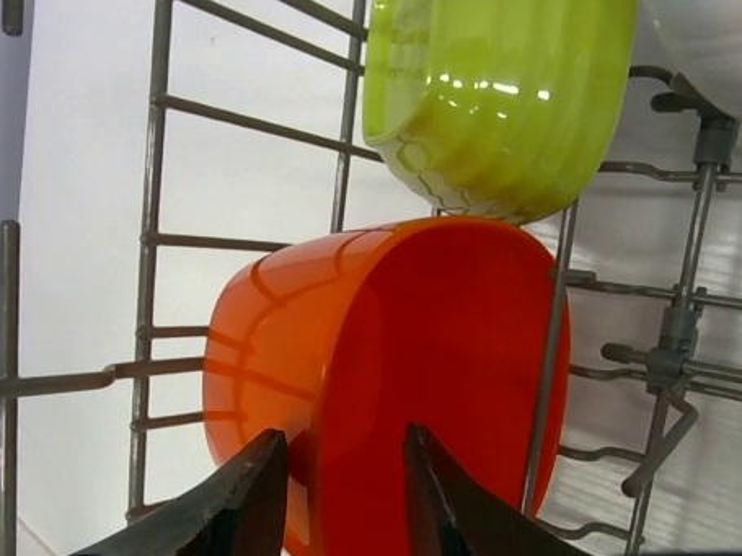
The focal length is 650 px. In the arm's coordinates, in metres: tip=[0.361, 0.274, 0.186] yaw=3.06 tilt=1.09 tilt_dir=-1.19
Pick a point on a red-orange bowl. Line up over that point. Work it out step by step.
Red-orange bowl: pixel (398, 351)
Where the gripper would land: (345, 438)
Offset right in the picture: about -0.041 m (measured in the arm's xy plane; from this camera angle, the point appears right of the landing spot)
Offset up in the picture: about 0.024 m
Picture right, in the arm's axes = (cos(yaw), sin(yaw)) = (cos(3.06), sin(3.06)) = (-0.997, 0.082)
Picture up, in the arm's axes = (-sin(yaw), cos(yaw)) = (-0.082, -0.997)
Move = offset right * picture right + offset up * picture up = -0.041 * (-0.997, 0.082) + 0.024 * (-0.082, -0.997) = (0.039, -0.027) m
Goal = tip + move = (0.361, 0.274) + (0.039, -0.027) = (0.400, 0.247) m
Distance to move = sqrt(0.039^2 + (-0.027)^2) = 0.047 m
Already lined up (within 0.02 m)? 0.047 >= 0.02, so no
